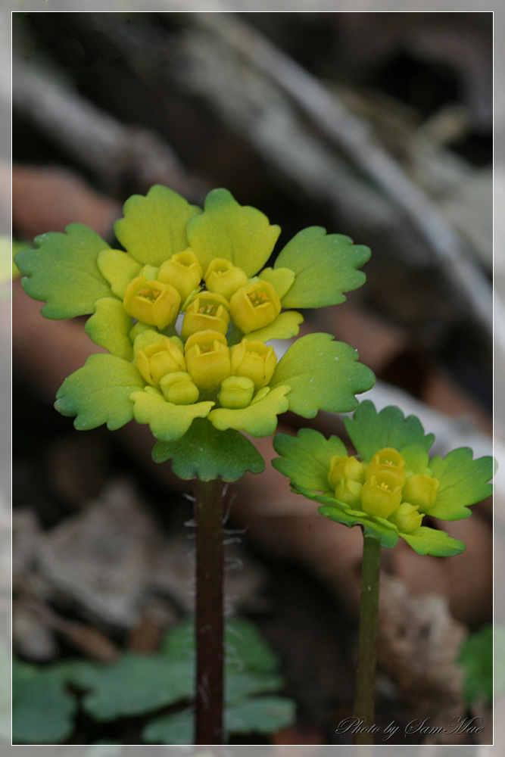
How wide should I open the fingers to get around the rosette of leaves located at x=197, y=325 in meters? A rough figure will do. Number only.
0.03
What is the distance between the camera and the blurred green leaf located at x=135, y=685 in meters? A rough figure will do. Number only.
0.12
